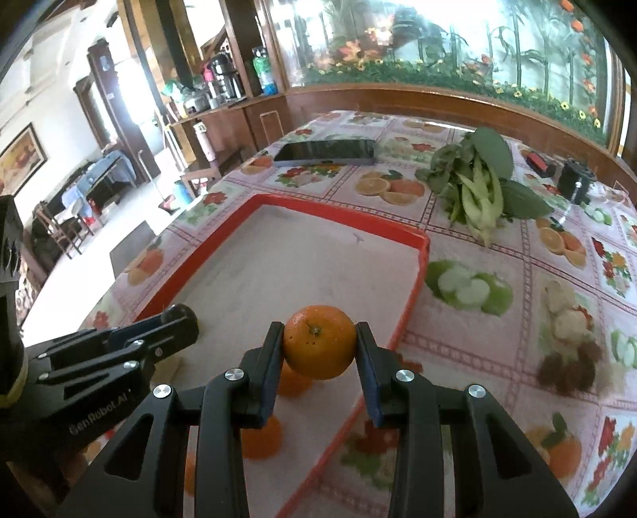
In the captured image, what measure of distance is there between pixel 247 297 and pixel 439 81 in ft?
3.840

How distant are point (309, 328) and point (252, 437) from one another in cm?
7.9

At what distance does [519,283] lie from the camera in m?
0.166

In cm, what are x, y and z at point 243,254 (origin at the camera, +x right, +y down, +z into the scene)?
(-7.6, -1.2, 24.7)

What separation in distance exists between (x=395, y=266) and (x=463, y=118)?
3.404 ft

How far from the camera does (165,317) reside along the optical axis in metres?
0.144

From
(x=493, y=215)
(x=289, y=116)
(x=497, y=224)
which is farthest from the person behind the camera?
(x=289, y=116)

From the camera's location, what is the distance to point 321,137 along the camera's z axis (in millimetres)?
420

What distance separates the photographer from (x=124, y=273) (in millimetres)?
265

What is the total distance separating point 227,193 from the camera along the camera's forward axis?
13.42 inches

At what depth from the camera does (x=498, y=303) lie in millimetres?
161

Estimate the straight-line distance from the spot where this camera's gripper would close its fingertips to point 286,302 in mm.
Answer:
77

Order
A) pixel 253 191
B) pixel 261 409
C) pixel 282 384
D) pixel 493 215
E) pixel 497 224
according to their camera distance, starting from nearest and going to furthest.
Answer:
pixel 261 409
pixel 282 384
pixel 493 215
pixel 497 224
pixel 253 191

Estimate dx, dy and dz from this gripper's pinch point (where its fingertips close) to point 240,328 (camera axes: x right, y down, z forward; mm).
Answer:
(-64, 15, 63)

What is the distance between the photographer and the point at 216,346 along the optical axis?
185 millimetres

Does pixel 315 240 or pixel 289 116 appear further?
pixel 289 116

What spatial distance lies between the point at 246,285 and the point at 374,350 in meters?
0.155

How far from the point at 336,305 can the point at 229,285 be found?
0.342 feet

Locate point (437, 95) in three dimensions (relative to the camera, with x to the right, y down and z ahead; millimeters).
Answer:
(519, -729, 766)

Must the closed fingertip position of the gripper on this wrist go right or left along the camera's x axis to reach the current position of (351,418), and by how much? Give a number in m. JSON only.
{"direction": "right", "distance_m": 0.018}

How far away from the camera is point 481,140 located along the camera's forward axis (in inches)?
9.04

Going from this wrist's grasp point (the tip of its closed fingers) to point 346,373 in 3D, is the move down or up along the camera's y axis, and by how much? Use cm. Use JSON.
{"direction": "down", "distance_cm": 3.7}

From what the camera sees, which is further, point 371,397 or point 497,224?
point 497,224

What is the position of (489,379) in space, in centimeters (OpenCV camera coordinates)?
(12.3, 8.1, 12.8)

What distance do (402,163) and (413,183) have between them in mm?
58

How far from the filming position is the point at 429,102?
2.661ft

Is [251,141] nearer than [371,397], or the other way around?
[371,397]
